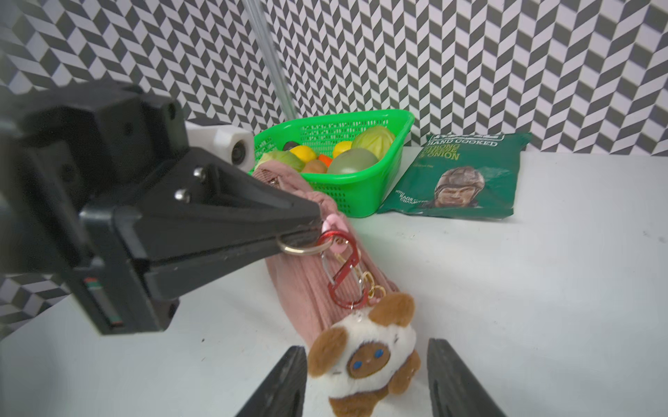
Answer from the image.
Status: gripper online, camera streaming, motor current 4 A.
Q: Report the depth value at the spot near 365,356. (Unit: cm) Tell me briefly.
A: 13.5cm or so.
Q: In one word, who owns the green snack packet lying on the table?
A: Can't tell
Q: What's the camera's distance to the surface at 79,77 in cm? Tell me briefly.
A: About 41.5cm from the camera.
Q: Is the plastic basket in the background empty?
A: No, it isn't.
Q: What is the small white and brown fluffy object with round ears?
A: A plush animal keychain
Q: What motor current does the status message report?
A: 4 A
